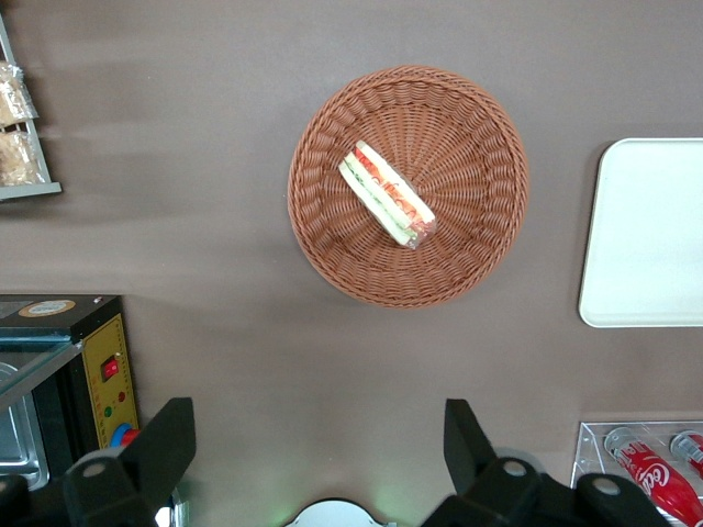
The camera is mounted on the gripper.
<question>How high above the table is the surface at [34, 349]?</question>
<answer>About 12.8 cm.</answer>
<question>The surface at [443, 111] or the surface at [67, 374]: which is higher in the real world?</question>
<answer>The surface at [67, 374].</answer>
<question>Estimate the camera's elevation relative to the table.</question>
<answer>About 58.0 cm.</answer>
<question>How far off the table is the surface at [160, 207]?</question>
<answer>About 0.0 cm.</answer>
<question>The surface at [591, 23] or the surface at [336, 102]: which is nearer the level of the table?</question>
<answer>The surface at [591, 23].</answer>
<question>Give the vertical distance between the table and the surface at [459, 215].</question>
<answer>About 1.5 cm.</answer>
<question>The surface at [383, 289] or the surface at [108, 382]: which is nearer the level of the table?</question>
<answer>The surface at [383, 289].</answer>
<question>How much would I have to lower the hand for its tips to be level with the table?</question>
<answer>About 43.7 cm.</answer>
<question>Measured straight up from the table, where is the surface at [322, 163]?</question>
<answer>About 2.1 cm.</answer>
